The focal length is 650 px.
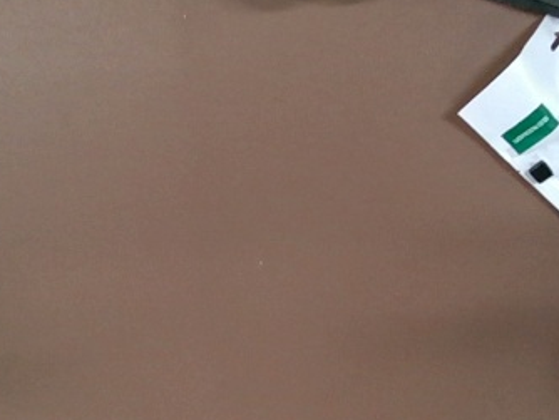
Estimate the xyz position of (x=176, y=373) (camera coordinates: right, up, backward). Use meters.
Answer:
(-0.096, -0.153, -0.592)

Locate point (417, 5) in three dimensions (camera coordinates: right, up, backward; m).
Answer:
(0.111, 0.164, -0.535)

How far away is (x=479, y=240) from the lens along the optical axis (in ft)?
1.861

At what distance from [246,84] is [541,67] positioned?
0.785ft

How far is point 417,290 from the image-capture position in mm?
576

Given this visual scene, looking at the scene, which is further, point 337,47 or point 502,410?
point 502,410

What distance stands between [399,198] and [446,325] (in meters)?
0.125

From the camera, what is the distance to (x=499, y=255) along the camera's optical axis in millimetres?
569

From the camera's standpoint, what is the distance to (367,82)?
546 millimetres

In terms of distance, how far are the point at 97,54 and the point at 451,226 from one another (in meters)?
0.332

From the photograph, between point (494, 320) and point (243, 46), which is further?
point (494, 320)

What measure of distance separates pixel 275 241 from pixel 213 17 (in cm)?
19.3

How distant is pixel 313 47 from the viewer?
1.777 ft

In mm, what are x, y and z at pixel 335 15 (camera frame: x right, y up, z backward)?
(45, 156, -537)

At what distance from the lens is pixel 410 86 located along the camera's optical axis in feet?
1.791

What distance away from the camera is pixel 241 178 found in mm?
560

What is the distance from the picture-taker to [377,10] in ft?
1.759

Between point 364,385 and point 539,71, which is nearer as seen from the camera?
point 539,71

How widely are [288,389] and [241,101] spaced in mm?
264

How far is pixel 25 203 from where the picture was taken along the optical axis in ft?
1.856

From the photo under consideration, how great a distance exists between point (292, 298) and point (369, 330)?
0.076 meters
